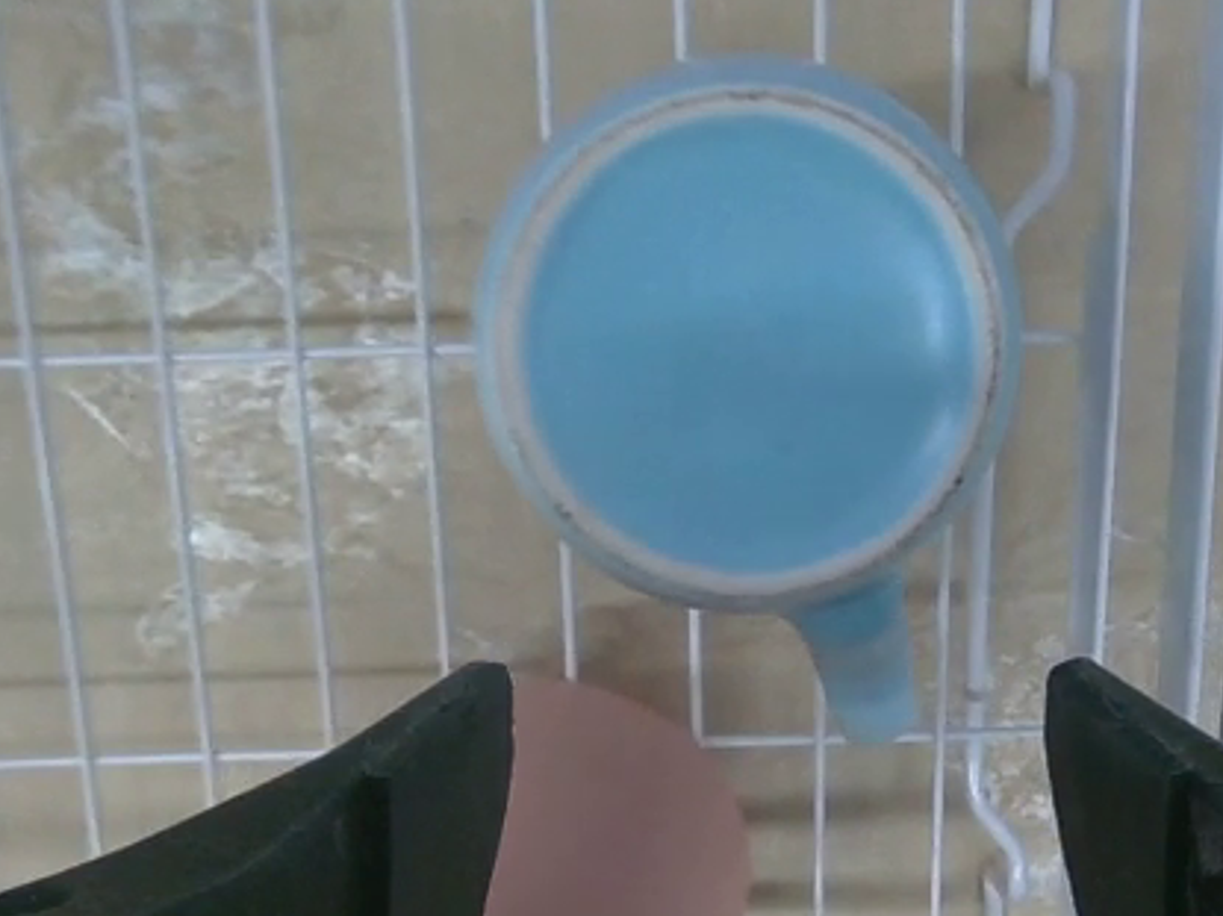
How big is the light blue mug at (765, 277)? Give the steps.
Actual size ≈ 6.0 cm
Edges: (665, 595), (832, 70)
Size in the image = √((832 − 665)² + (595 − 70)²) = 551 px
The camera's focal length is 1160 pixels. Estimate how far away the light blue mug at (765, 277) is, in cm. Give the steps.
Distance from the camera = focal length × actual size / size in the image = 1160 × 6.0 / 551 = 12.6 cm
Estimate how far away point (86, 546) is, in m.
0.28
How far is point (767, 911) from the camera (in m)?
0.30
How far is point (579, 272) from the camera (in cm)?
12.4
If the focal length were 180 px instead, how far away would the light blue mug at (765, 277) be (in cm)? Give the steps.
Distance from the camera = focal length × actual size / size in the image = 180 × 6.0 / 551 = 2.0 cm
